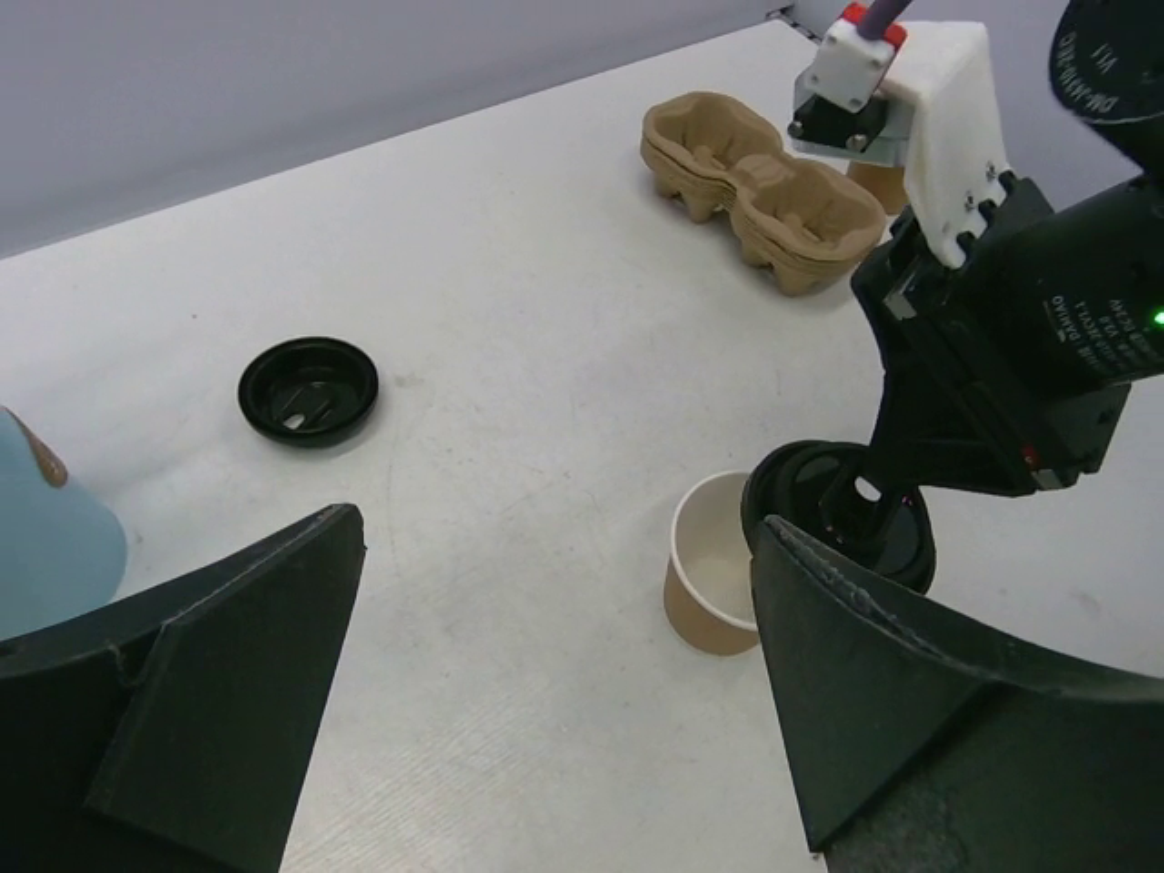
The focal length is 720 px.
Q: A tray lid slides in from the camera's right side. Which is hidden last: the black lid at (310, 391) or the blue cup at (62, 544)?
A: the blue cup
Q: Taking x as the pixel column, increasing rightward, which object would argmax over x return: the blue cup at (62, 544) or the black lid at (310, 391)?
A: the black lid
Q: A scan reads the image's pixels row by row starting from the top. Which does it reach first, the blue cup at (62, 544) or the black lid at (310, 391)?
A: the black lid
